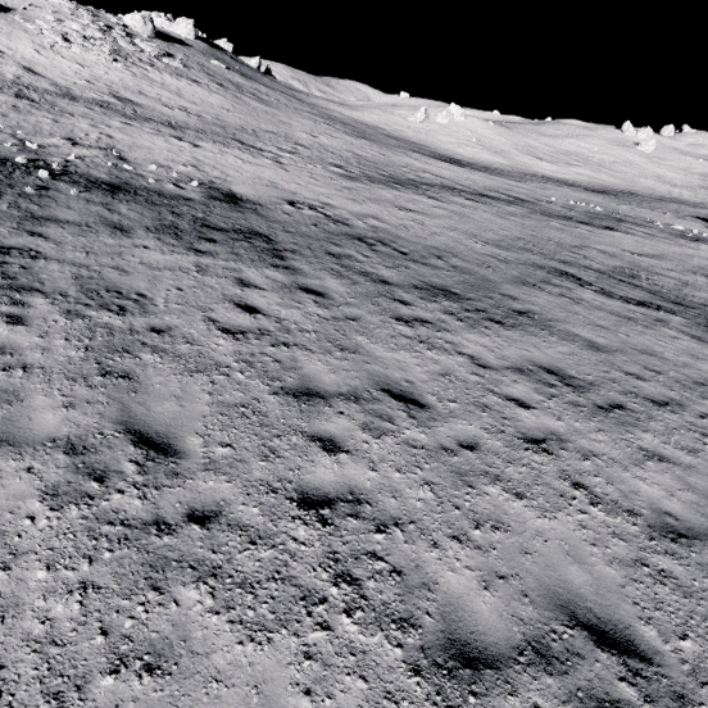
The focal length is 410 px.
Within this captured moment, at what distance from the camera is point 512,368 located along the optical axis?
29.9 ft

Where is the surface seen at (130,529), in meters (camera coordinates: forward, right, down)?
(4.32, -2.41, 1.88)

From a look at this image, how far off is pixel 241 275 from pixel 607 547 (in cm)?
898

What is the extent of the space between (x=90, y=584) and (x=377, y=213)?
17.4m

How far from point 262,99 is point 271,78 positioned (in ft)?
117

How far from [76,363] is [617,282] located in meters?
18.5

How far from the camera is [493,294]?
12809mm

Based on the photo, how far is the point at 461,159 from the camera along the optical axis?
5474 centimetres

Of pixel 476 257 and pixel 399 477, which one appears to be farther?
pixel 476 257

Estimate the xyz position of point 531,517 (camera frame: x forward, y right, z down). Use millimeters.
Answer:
(5698, 2417, 2235)

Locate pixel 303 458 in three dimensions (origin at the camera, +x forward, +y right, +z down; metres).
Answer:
(5.68, -0.71, 1.45)

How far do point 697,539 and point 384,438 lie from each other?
4.64 metres

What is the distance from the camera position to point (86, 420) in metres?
5.40

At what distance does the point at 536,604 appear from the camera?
183 inches

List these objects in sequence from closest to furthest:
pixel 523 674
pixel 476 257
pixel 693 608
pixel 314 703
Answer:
pixel 314 703 → pixel 523 674 → pixel 693 608 → pixel 476 257

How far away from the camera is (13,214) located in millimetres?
10337

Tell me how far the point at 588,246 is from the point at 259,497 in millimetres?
22205

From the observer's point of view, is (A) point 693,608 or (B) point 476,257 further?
(B) point 476,257

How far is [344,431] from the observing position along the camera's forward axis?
20.7 ft

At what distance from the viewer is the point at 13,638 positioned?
3.34 metres

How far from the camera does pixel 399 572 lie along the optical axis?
181 inches

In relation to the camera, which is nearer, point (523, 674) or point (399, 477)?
point (523, 674)

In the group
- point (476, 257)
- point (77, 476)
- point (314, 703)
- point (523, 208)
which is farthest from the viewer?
point (523, 208)
